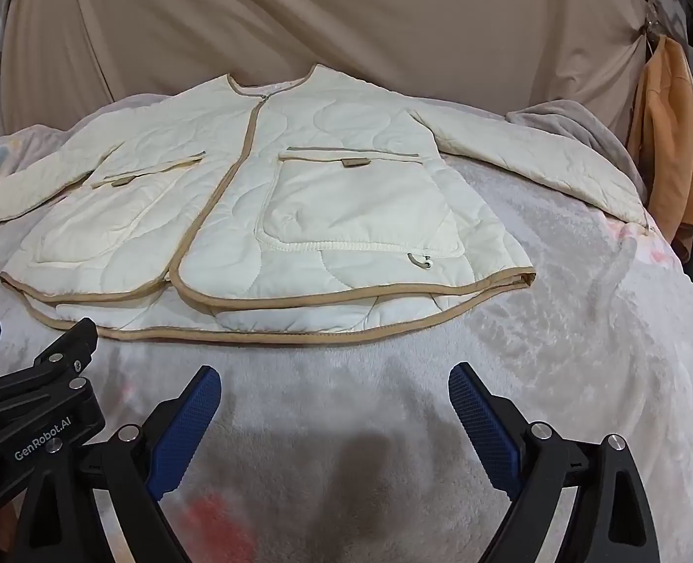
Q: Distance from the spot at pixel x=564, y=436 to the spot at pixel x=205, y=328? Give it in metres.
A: 0.193 m.
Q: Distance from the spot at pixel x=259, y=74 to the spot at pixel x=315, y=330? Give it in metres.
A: 0.565 m.
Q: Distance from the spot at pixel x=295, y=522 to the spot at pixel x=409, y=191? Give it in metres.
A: 0.223 m.
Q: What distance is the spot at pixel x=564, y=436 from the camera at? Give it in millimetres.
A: 109 mm.
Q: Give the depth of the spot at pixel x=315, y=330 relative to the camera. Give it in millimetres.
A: 146 mm.
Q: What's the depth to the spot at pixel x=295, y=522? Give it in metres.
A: 0.086 m.
